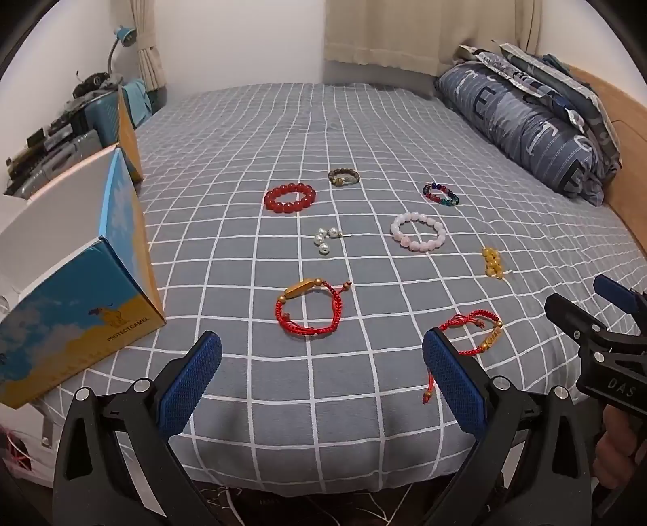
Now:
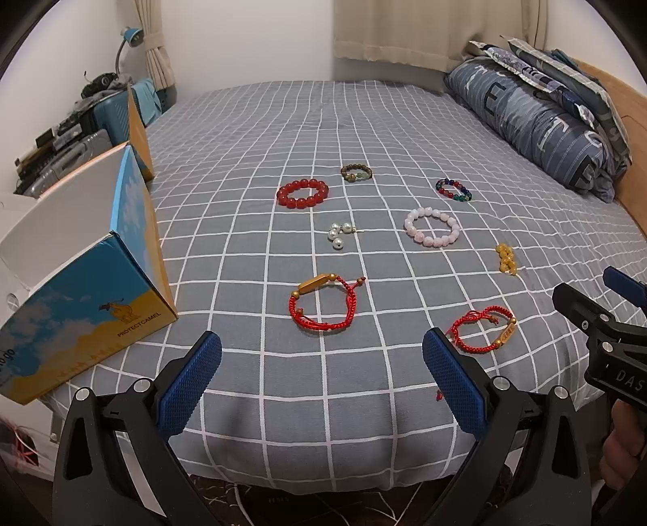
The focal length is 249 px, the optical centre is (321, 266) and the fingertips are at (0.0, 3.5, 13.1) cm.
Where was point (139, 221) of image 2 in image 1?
[127, 225]
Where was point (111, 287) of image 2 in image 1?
[100, 292]
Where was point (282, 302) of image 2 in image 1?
[269, 307]
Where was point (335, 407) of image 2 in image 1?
[322, 411]
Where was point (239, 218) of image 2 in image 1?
[226, 222]
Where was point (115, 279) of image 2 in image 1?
[103, 284]
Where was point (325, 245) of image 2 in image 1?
[311, 250]
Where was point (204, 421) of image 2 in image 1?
[193, 424]
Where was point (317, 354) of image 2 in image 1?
[303, 358]
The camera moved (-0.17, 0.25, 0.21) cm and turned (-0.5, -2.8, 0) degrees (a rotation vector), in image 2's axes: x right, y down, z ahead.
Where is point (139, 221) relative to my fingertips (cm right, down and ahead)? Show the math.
Same point in image 1: (127, 225)
Lens distortion: too large to triangulate
Depth ≈ 19.9 cm
Right of the camera ≈ -18.4 cm
Down from the camera ≈ -4.5 cm
Offset = (right, down, depth) - fingertips = (-18.4, -4.5, 19.9) - (0.0, 3.5, 13.1) = (-18.4, -8.0, 6.8) cm
If I closed now, would that point be between the fingertips? no
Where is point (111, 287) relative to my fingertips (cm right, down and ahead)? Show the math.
Same point in image 1: (100, 292)
Lens distortion: too large to triangulate
Depth ≈ 14.0 cm
Right of the camera ≈ -16.2 cm
Down from the camera ≈ 1.6 cm
Offset = (right, down, depth) - fingertips = (-16.2, 1.6, 14.0) - (0.0, 3.5, 13.1) = (-16.2, -1.9, 0.9) cm
If I closed now, would that point be between the fingertips? no
